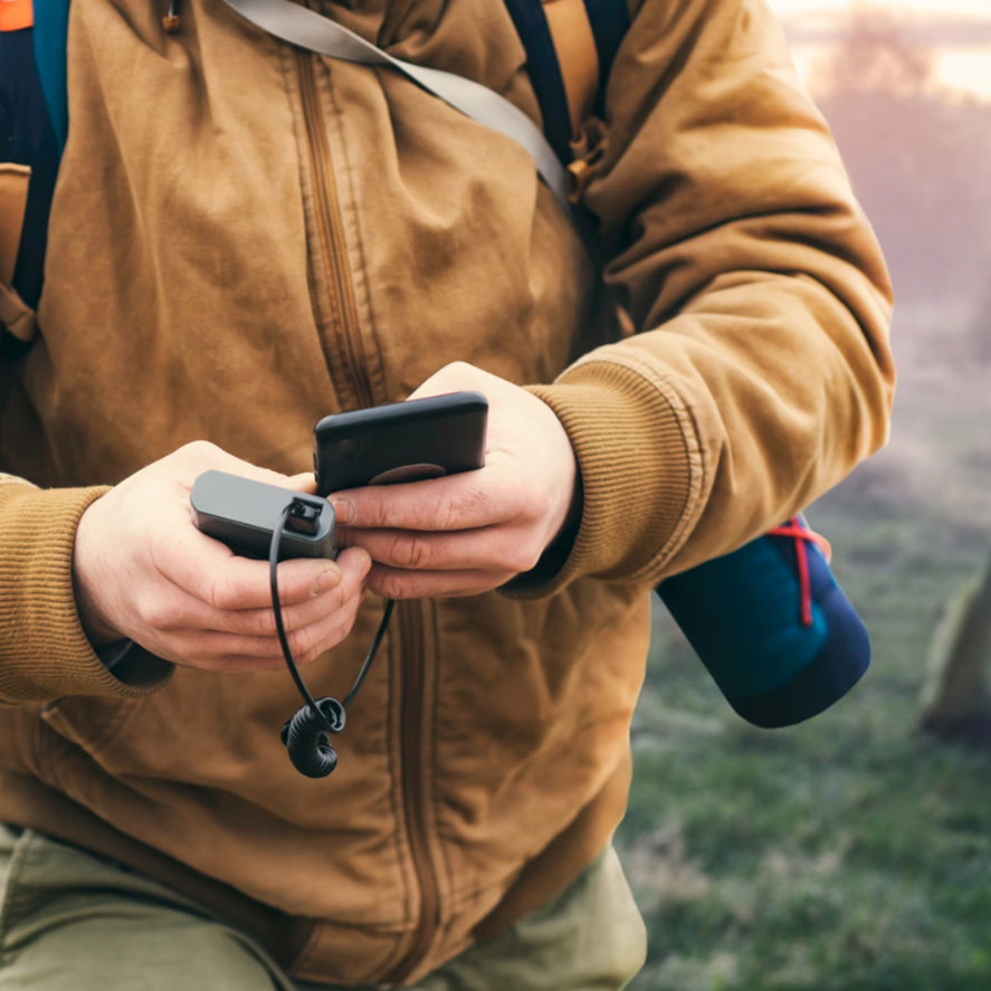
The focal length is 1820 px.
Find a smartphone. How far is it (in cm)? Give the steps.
Location: (401, 441)
Opposite edges: (314, 460), (487, 423)
Apparent span = √((487 − 314)² + (460 − 423)²) = 177 px
Physical span ≈ 7.9 cm
Depth = focal length × physical span ÷ apparent span = 1820 × 7.9 ÷ 177 = 81.2 cm
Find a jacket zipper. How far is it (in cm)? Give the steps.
Location: (409, 618)
Opposite edges: (301, 49), (428, 950)
Apparent span = √((428 − 301)² + (950 − 49)²) = 910 px
Physical span ≈ 50.2 cm
Depth = focal length × physical span ÷ apparent span = 1820 × 50.2 ÷ 910 = 100.4 cm
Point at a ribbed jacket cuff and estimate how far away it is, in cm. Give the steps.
Location: (618, 474)
Opposite edges: (607, 578), (628, 369)
Apparent span = √((628 − 607)² + (578 − 369)²) = 210 px
Physical span ≈ 10.8 cm
Depth = focal length × physical span ÷ apparent span = 1820 × 10.8 ÷ 210 = 93.6 cm
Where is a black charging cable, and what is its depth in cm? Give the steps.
Location: (326, 708)
Opposite edges: (295, 498), (324, 775)
Apparent span = √((324 − 295)² + (775 − 498)²) = 279 px
Physical span ≈ 13.1 cm
Depth = focal length × physical span ÷ apparent span = 1820 × 13.1 ÷ 279 = 85.5 cm
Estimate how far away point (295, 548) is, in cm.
80.4
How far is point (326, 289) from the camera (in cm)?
96.6
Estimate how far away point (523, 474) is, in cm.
85.2
